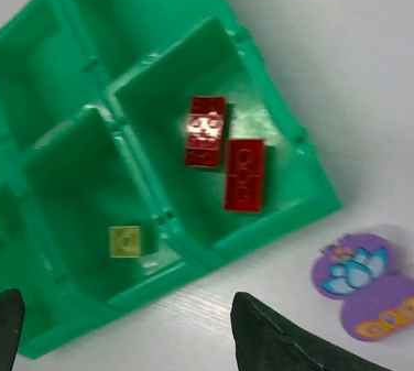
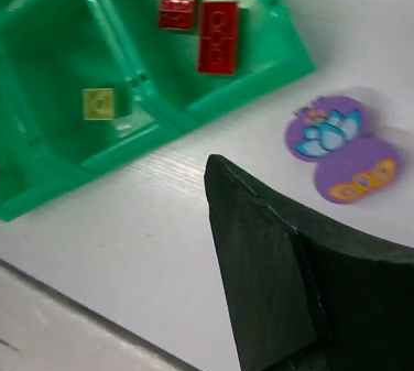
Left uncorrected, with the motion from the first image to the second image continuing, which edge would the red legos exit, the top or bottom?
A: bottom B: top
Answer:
B
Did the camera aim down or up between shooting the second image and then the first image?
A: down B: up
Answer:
B
